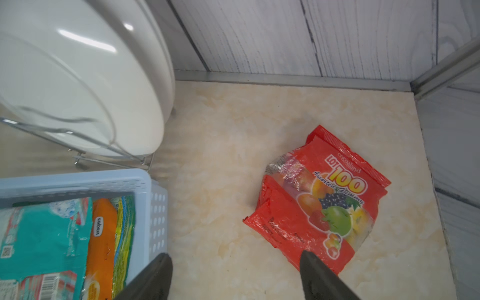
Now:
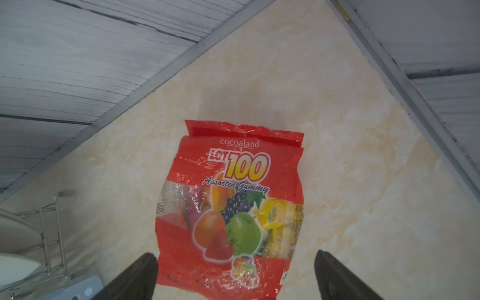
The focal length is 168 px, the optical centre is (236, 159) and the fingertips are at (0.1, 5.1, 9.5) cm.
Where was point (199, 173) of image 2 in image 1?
[314, 164]
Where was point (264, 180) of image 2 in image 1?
[361, 195]
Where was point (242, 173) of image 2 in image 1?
[342, 182]
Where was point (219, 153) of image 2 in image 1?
[333, 161]
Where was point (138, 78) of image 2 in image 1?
[270, 68]
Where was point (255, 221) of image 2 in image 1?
[350, 217]
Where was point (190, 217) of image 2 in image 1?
[288, 188]
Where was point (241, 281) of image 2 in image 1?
[328, 250]
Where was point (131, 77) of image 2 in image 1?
[268, 65]
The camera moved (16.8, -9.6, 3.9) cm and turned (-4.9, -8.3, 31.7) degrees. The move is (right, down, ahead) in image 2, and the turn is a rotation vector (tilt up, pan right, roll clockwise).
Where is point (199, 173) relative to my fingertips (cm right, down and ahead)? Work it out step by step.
In image 1: (314, 164)
Lens distortion: small
With the camera's turn undone = (314, 164) rotated by (4.9, 8.3, -31.7) degrees = (332, 97)
Shift in x = 332 − 199 = 133 px
Pixels from centre = 332 − 236 = 96 px
Depth = (focal length × move right − pixels from centre × move ahead) / shift = (168 × 16.8 − 96 × 3.9) / 133 = (2822.4 − 374.4) / 133 = 2448 / 133 = 18.4 cm
Right of the camera = (x − centre x) × depth / focal length = (199 − 236) × 18.4 / 168 = -4.1 cm
Down from the camera = (y − centre y) × depth / focal length = (173 − 159) × 18.4 / 168 = 1.5 cm
Offset = (right, down, depth) − fingertips = (-4.1, 1.5, 18.4) − (0.1, 5.1, 9.5) = (-4.2, -3.6, 8.9) cm
Would the fingertips close on that exact spot? no
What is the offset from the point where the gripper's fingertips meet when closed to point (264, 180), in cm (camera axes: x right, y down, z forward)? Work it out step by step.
In image 1: (361, 195)
Lens distortion: small
With the camera's turn undone = (361, 195) rotated by (4.9, 8.3, -31.7) degrees = (400, 97)
Shift in x = 400 − 264 = 136 px
Pixels from centre = 400 − 236 = 164 px
Depth = (focal length × move right − pixels from centre × move ahead) / shift = (168 × 16.8 − 164 × 3.9) / 136 = (2822.4 − 639.6) / 136 = 2182.8 / 136 = 16.1 cm
Right of the camera = (x − centre x) × depth / focal length = (264 − 236) × 16.1 / 168 = 2.7 cm
Down from the camera = (y − centre y) × depth / focal length = (180 − 159) × 16.1 / 168 = 2.0 cm
Offset = (right, down, depth) − fingertips = (2.7, 2.0, 16.1) − (0.1, 5.1, 9.5) = (2.6, -3.1, 6.6) cm
Would the fingertips close on that exact spot? no
